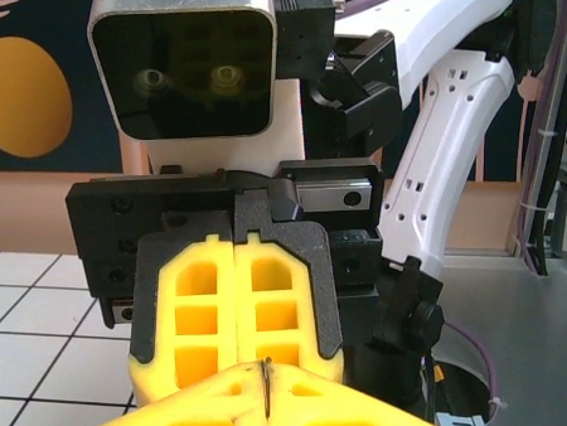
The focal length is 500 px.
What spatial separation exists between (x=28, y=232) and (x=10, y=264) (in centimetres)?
9.9

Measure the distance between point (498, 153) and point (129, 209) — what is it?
0.678m

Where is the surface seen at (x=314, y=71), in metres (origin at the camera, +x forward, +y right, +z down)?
(0.132, 0.008, -0.038)

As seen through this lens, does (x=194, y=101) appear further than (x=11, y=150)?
No

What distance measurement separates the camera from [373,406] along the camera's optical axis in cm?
7.5

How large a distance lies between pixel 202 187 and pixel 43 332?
1.676 ft

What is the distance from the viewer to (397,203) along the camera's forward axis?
0.436 metres

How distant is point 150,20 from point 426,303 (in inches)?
14.27

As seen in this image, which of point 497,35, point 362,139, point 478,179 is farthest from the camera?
point 478,179

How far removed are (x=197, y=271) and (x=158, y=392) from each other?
33 mm

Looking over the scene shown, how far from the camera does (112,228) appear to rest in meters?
0.153

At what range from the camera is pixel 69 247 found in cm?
80.4

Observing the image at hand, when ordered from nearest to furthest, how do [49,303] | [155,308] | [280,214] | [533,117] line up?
[155,308]
[280,214]
[49,303]
[533,117]

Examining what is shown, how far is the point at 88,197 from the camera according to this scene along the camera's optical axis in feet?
0.478

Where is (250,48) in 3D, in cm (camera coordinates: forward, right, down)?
(12.0, -0.8, -4.0)

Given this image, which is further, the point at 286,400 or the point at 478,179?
the point at 478,179

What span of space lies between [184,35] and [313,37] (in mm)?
31

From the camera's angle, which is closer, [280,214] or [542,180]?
[280,214]

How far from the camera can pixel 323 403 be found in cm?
7.5

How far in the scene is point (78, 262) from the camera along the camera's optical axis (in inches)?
28.34

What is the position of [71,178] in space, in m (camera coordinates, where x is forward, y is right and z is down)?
(0.767, -0.335, -0.055)

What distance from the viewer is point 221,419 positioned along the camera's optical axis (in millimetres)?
71

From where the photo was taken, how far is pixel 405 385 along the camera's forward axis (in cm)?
45.1
